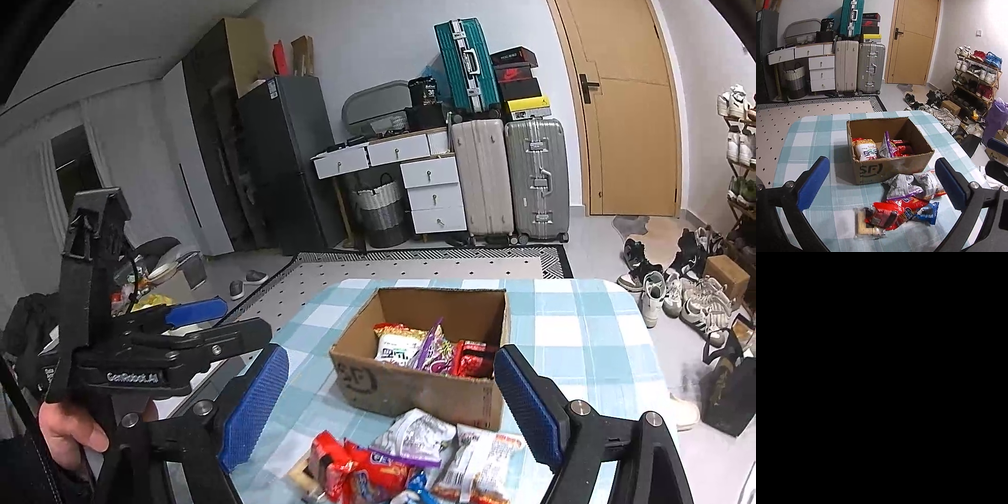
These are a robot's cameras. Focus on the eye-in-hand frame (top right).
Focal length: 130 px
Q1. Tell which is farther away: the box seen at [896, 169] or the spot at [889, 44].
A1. spot at [889, 44]

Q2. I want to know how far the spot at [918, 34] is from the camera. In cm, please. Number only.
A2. 201.3

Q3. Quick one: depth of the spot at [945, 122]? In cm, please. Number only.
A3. 149.9

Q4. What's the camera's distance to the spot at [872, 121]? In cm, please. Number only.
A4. 43.0

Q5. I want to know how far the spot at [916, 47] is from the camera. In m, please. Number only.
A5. 2.187

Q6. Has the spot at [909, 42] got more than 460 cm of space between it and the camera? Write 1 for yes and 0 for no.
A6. 0

